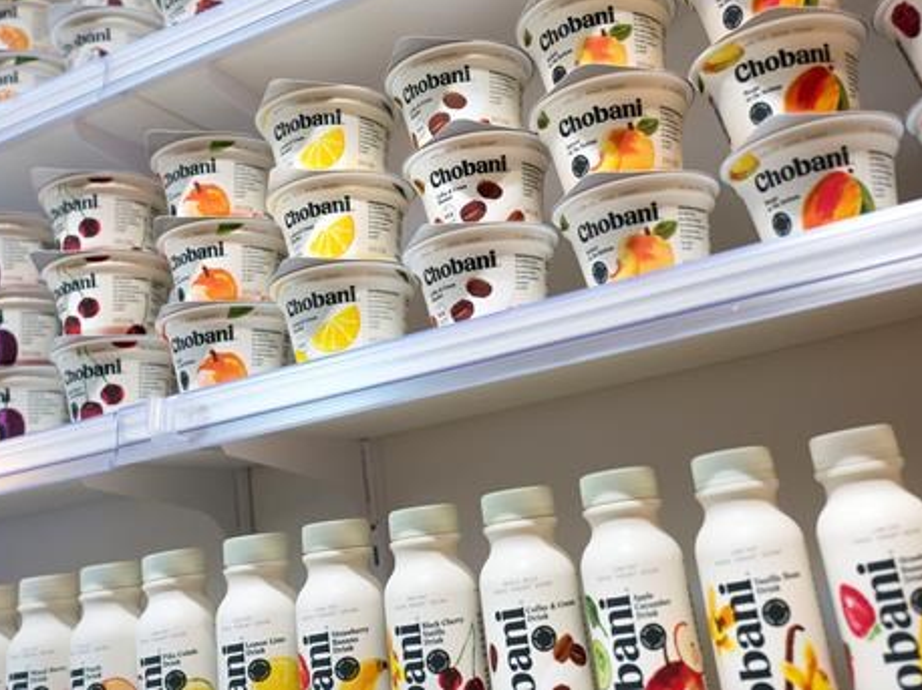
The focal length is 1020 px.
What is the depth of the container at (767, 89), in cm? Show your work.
Edge pixels: (696, 88), (866, 32)
Physical span ≈ 9.6 cm
Span in the image = sqrt((866 - 696)^2 + (88 - 32)^2) = 179 px
Depth = focal length * physical span / span in the image = 1020 * 9.6 / 179 = 54.7 cm
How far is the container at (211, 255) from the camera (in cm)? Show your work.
Edge pixels: (156, 248), (284, 248)
Physical span ≈ 8.8 cm
Span in the image = 284 - 156 = 128 px
Depth = focal length * physical span / span in the image = 1020 * 8.8 / 128 = 70.1 cm
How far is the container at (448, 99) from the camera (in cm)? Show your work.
Edge pixels: (384, 84), (527, 84)
Physical span ≈ 9.1 cm
Span in the image = 527 - 384 = 143 px
Depth = focal length * physical span / span in the image = 1020 * 9.1 / 143 = 64.9 cm
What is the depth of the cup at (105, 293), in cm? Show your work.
Edge pixels: (45, 286), (170, 282)
Physical span ≈ 9.0 cm
Span in the image = sqrt((170 - 45)^2 + (286 - 282)^2) = 125 px
Depth = focal length * physical span / span in the image = 1020 * 9.0 / 125 = 73.4 cm
